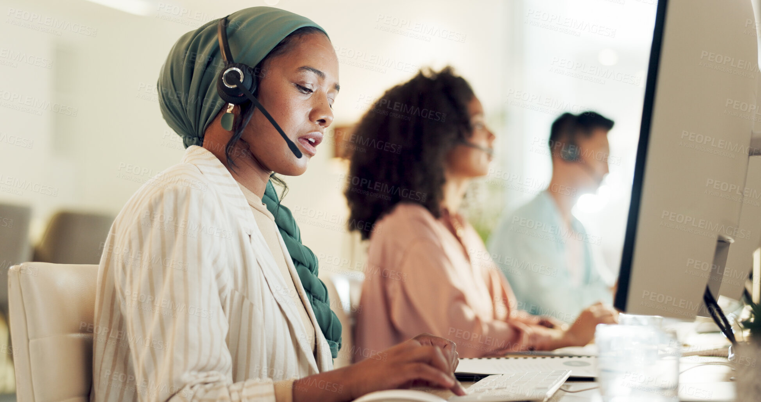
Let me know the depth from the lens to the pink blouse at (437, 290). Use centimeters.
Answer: Around 139.6 cm.
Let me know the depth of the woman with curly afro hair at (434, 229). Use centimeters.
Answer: Around 146.5 cm.
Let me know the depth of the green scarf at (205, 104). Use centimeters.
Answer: Around 86.5 cm.
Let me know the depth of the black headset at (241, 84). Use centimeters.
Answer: Around 82.8 cm.
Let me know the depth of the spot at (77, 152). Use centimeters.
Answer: Around 182.2 cm.
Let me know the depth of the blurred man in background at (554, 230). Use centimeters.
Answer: Around 185.0 cm.
